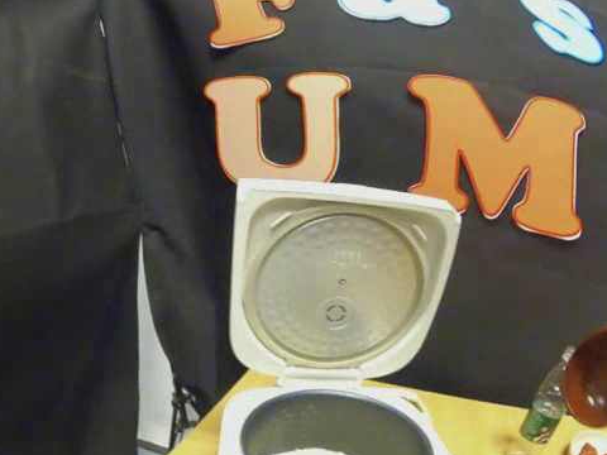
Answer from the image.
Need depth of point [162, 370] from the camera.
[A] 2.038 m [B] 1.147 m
B
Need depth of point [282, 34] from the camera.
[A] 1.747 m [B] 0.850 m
B
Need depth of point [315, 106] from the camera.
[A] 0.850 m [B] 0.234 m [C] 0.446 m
A
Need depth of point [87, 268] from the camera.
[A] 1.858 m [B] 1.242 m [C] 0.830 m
C
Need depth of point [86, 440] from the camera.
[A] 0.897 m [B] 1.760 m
A
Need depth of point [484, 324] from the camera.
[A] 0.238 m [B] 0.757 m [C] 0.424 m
B
